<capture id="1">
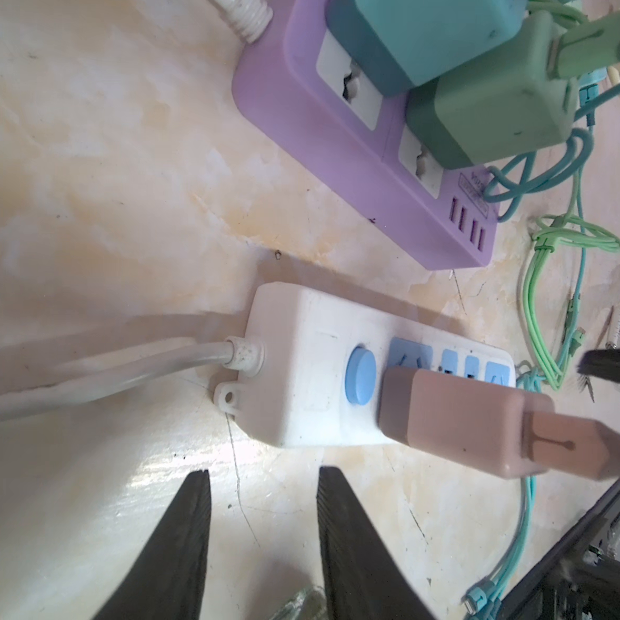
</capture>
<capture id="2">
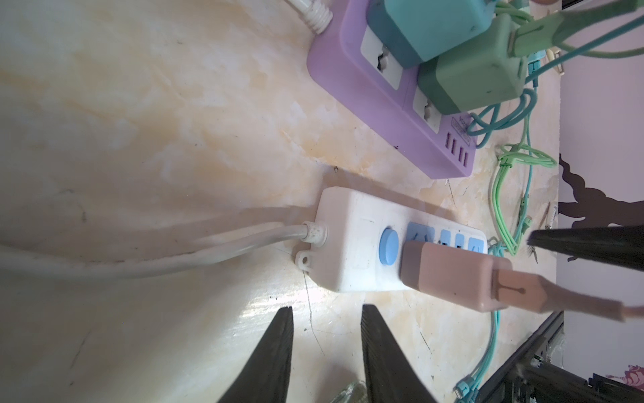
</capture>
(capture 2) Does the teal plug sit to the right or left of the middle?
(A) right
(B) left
A
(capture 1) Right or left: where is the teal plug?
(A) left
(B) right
B
